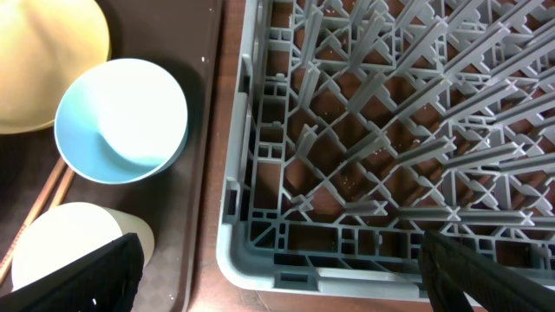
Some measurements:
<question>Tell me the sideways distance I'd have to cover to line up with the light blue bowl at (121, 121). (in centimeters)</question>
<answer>My estimate is 16.0cm left.</answer>
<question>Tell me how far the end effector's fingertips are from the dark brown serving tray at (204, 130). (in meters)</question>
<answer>Roughly 0.226m.</answer>
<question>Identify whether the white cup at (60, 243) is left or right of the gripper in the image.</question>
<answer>For the white cup at (60, 243), it's left.</answer>
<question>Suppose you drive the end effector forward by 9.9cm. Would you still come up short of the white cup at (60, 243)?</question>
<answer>no</answer>
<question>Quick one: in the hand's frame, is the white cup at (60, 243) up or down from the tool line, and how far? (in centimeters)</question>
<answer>You'd move 6.5cm down.</answer>
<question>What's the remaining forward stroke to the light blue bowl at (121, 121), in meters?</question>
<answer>That'd be 0.205m.</answer>
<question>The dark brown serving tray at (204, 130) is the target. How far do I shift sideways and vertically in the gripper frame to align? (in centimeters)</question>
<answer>You'd move 7.6cm left and 2.9cm down.</answer>
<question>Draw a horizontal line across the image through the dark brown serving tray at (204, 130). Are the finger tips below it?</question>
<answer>Yes.</answer>
